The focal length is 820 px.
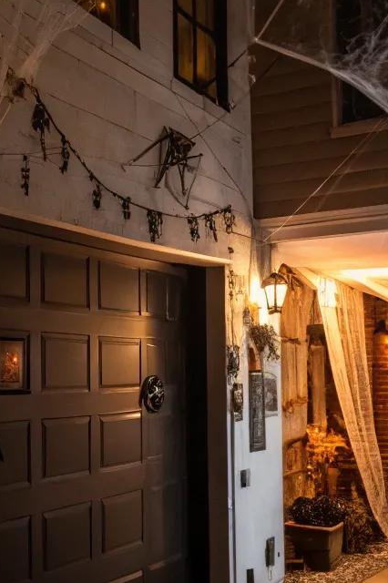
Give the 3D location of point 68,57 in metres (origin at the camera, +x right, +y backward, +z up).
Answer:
(-0.77, -5.04, 1.43)

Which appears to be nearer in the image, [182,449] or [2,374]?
[2,374]

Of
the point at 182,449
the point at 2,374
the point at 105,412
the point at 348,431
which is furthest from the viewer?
the point at 348,431

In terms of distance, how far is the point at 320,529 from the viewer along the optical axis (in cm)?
806

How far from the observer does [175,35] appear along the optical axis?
21.8ft

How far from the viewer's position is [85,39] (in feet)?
17.1

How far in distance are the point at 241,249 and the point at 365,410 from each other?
3014 millimetres

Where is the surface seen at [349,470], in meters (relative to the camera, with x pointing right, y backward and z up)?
(1.81, -9.94, -2.13)

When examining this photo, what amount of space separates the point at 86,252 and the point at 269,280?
2.46 m

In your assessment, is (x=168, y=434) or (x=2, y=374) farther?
(x=168, y=434)

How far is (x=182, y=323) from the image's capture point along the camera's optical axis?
22.3 feet

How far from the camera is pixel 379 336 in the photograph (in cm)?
1110

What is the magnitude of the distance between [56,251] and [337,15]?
373 cm

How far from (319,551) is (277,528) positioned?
0.84 metres

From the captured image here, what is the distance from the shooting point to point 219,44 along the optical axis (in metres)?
7.55

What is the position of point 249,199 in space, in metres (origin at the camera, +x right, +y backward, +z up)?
(0.47, -7.47, 0.81)

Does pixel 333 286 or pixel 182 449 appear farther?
pixel 333 286

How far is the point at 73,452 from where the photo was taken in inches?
206

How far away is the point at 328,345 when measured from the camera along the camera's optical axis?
30.3ft

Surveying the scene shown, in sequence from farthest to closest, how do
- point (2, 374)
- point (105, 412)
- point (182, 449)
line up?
point (182, 449)
point (105, 412)
point (2, 374)

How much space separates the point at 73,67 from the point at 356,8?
3299 millimetres

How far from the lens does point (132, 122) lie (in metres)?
5.75

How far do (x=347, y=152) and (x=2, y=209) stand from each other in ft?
12.7
